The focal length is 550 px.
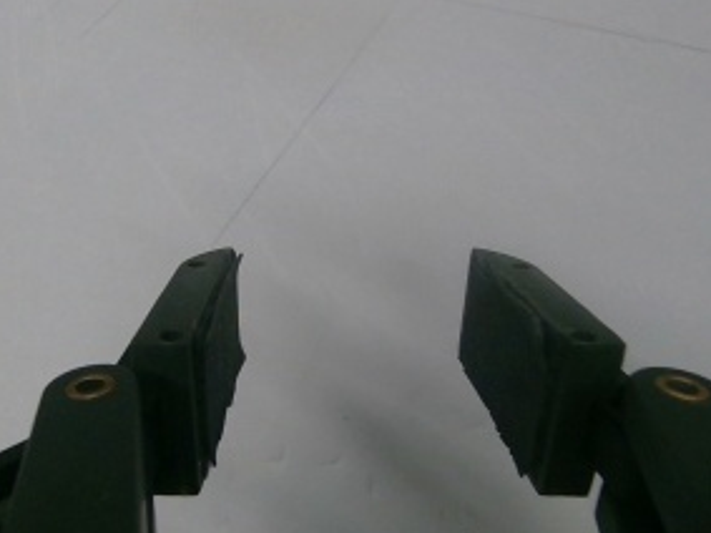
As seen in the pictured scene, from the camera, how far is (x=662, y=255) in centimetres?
15.5

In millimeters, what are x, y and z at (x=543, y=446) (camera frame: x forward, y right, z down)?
(77, 26, 25)

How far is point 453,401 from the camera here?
0.450 ft

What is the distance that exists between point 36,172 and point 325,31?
12.2 centimetres

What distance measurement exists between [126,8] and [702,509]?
265 mm

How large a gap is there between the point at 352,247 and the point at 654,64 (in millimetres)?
122

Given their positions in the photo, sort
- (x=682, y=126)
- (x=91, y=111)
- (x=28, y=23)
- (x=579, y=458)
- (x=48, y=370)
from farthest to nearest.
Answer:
(x=28, y=23), (x=91, y=111), (x=682, y=126), (x=48, y=370), (x=579, y=458)

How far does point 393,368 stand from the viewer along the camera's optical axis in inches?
5.62

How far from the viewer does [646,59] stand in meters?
0.194

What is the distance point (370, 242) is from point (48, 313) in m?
0.100

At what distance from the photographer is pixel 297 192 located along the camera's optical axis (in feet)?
0.573

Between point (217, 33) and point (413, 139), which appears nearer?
point (413, 139)

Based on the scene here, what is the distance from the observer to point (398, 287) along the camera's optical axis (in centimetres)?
15.5

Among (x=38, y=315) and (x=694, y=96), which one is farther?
(x=694, y=96)

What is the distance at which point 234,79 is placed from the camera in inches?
8.09

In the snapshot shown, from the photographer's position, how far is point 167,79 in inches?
8.22

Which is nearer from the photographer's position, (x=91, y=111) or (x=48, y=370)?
(x=48, y=370)

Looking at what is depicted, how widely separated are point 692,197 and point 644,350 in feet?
0.171

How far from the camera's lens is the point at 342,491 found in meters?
0.128

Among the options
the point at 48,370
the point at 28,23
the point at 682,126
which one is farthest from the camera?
the point at 28,23

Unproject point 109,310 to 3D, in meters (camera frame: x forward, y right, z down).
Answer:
(0.157, -0.074, 0.013)

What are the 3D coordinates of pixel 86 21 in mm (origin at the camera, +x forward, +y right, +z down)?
(235, -120, -109)

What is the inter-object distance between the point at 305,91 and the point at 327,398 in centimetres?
11.4
